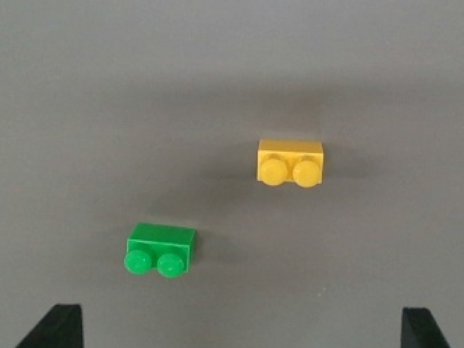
**Question:** Is the gripper lined up with the yellow block to within 1.6 inches?
A. Yes
B. No
**Answer:** A

**Question:** How far does the yellow block lie from the point of view of this shot?
A. 44 inches
B. 20 inches
C. 96 inches
**Answer:** B

**Question:** How far are the pincers' tips from the green brick?
A. 2 inches
B. 5 inches
C. 16 inches
D. 8 inches
**Answer:** C

